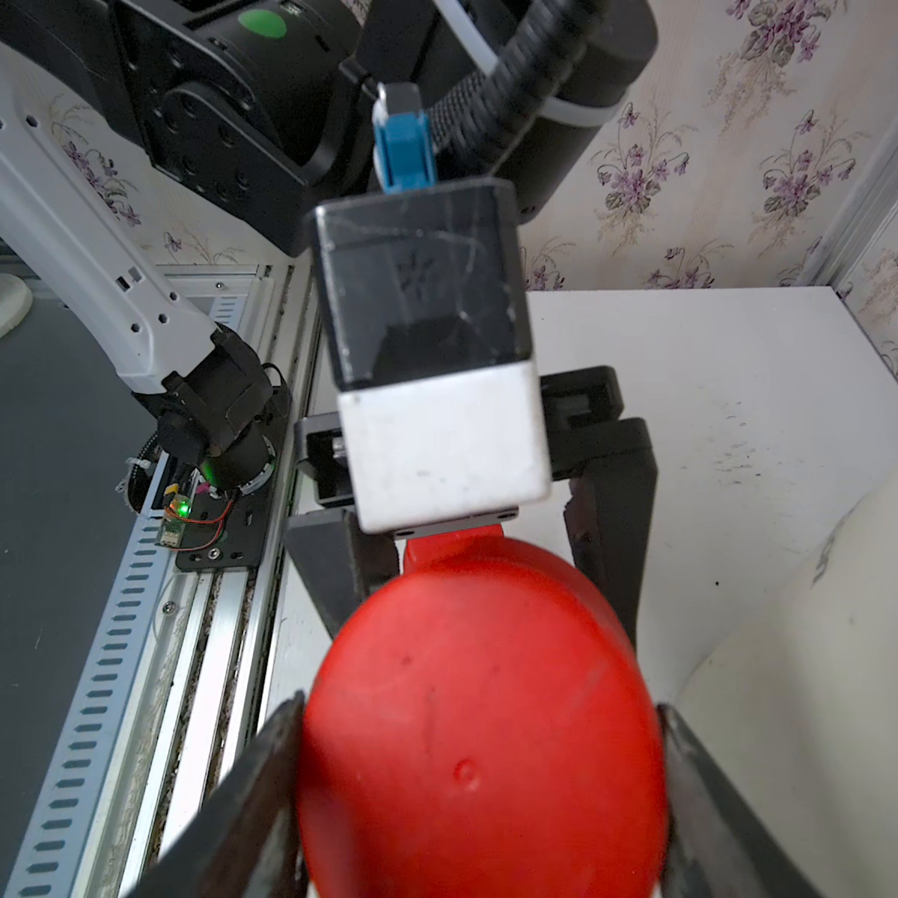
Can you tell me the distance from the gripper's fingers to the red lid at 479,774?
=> 16 millimeters
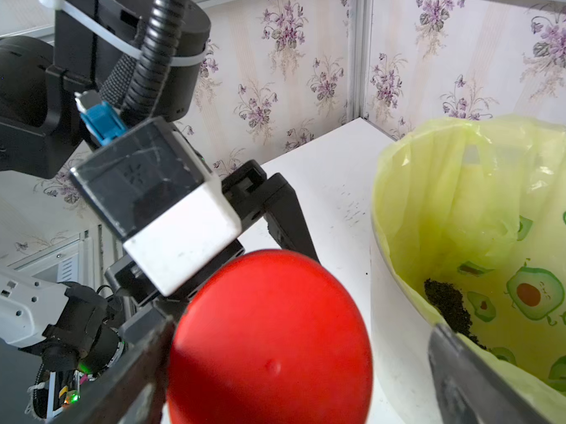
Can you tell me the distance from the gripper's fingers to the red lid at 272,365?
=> 18 millimeters
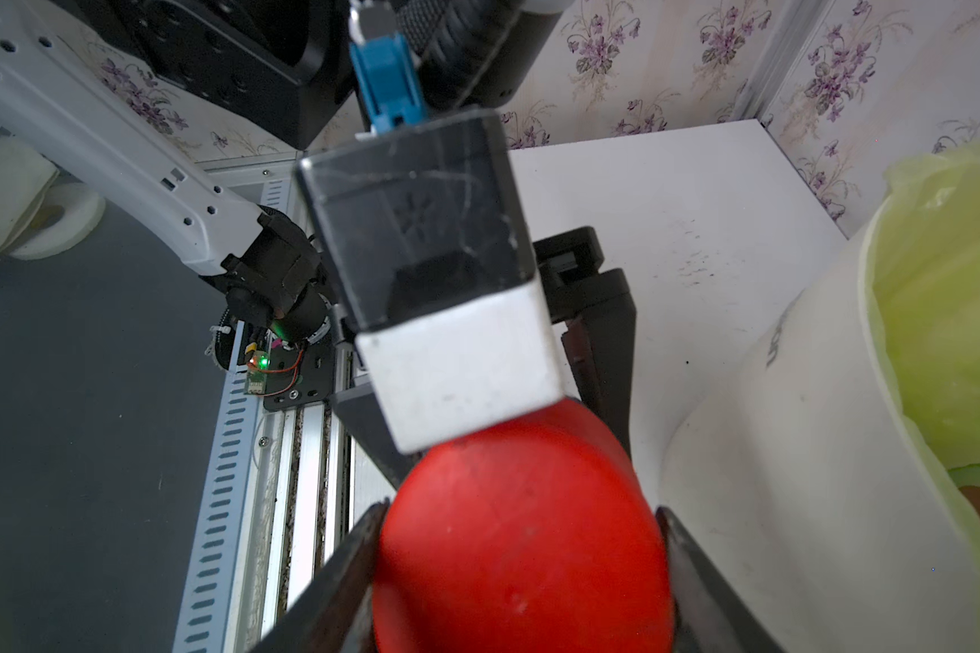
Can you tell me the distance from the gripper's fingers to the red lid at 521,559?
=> 19 millimeters
